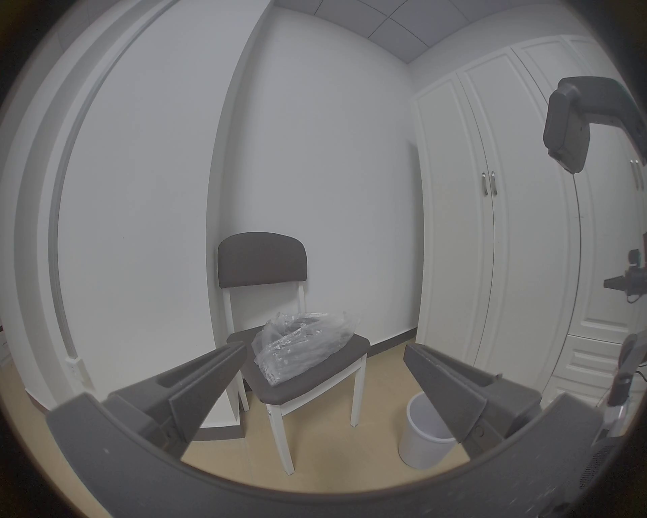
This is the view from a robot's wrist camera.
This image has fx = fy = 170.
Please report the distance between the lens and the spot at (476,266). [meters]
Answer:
0.653 m
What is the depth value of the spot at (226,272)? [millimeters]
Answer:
559 mm
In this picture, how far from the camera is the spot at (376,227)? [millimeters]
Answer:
1026 mm
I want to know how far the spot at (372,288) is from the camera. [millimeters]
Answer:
1044 mm
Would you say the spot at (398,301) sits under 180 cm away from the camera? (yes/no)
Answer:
Yes
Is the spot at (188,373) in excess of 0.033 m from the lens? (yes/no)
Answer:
Yes
